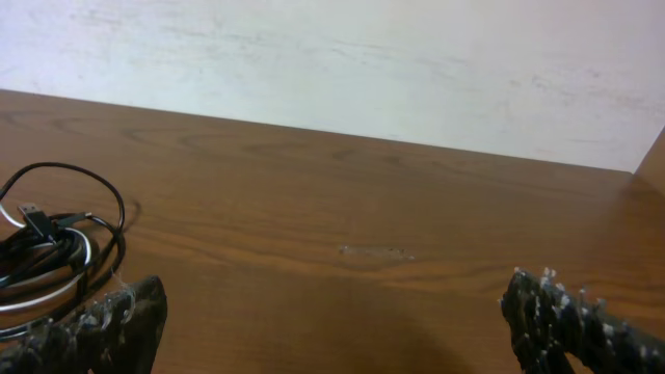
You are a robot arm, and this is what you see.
Q: From this vantage point, how far off is the spot at pixel (x=251, y=99)?
A: 59 cm
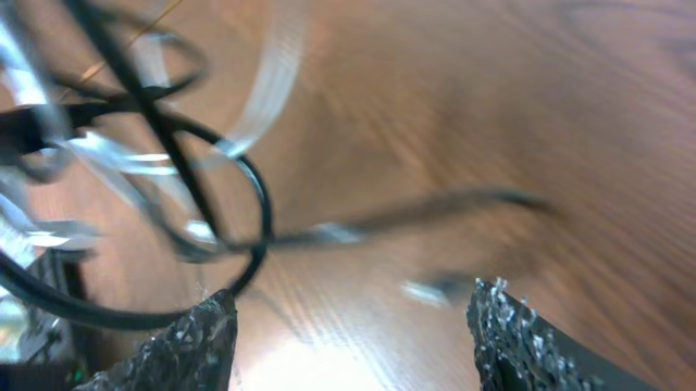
Q: From this vantage point, how far off is the spot at pixel (x=575, y=27)?
A: 36 cm
